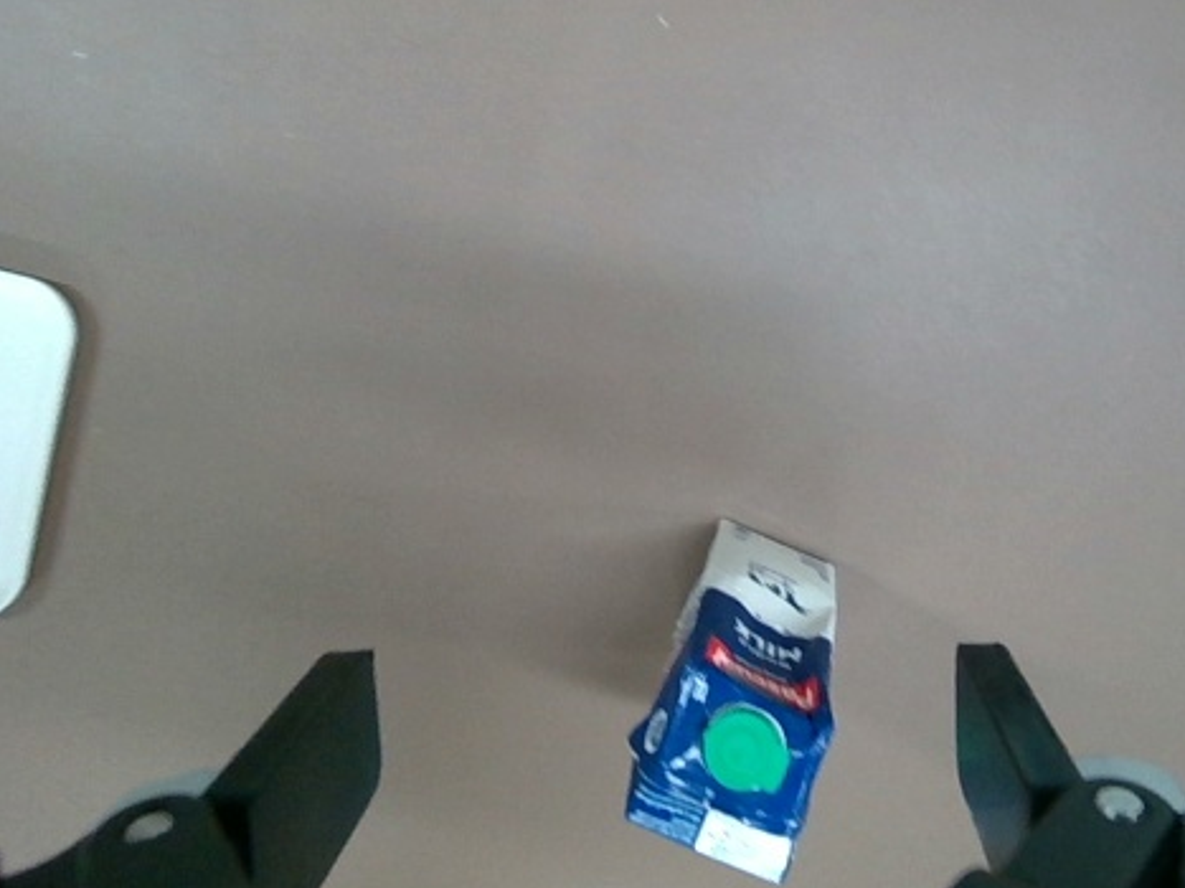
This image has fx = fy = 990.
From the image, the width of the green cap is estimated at 3.4 cm.
